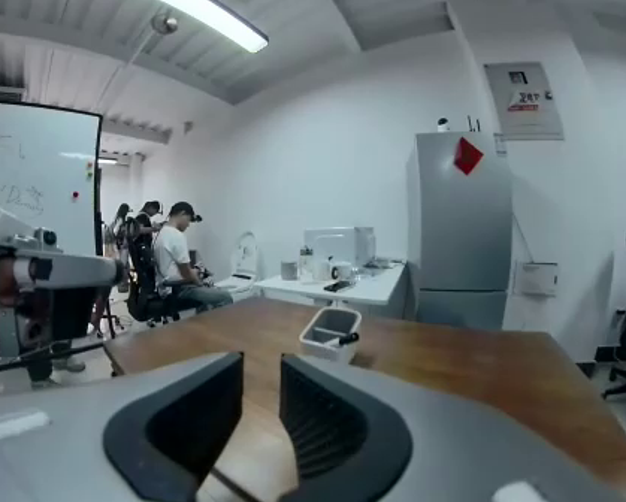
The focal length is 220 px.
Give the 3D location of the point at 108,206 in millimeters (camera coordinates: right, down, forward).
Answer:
(-4746, -1051, 3875)

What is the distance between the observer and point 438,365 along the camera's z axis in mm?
432

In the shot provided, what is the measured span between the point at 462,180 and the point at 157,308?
2.239 meters

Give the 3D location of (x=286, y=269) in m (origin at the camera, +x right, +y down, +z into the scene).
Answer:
(-0.135, 0.096, 1.144)

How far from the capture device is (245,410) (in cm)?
29.7

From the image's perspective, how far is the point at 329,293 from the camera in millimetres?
896

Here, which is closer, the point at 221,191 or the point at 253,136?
the point at 253,136

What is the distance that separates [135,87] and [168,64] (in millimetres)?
807

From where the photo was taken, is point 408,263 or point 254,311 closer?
point 254,311

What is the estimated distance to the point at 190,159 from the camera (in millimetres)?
3187

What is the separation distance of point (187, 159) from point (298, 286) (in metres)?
3.434

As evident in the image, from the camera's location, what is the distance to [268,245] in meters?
2.496

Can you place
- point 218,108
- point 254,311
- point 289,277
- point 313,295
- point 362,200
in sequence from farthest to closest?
point 218,108
point 362,200
point 289,277
point 313,295
point 254,311

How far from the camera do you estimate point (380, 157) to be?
1.868m

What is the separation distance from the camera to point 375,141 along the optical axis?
6.145 feet

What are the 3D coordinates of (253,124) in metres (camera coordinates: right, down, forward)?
(-0.693, -1.584, 2.508)

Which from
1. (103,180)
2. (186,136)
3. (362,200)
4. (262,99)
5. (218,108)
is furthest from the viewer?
(103,180)

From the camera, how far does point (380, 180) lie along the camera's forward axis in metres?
1.887

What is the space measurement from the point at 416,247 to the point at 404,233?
461mm

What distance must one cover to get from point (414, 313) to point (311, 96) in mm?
2216

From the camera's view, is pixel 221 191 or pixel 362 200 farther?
pixel 221 191

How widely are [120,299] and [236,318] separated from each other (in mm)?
3478

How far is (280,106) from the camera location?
7.586ft
